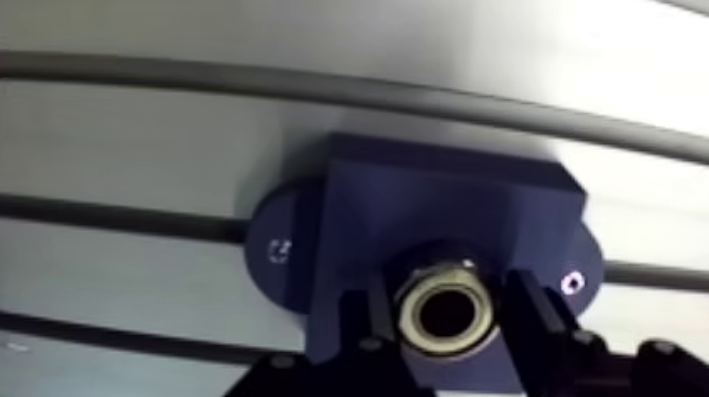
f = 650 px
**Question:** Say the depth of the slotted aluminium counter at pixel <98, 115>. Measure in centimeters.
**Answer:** 19.0 centimeters

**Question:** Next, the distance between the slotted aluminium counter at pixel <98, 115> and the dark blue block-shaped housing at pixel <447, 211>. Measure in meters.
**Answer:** 0.110 meters

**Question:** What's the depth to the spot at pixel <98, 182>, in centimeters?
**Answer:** 19.8 centimeters

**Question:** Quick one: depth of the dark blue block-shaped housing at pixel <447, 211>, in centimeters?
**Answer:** 17.9 centimeters

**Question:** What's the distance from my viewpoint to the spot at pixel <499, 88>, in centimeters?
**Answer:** 19.0 centimeters

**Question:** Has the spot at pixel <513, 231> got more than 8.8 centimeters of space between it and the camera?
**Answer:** yes

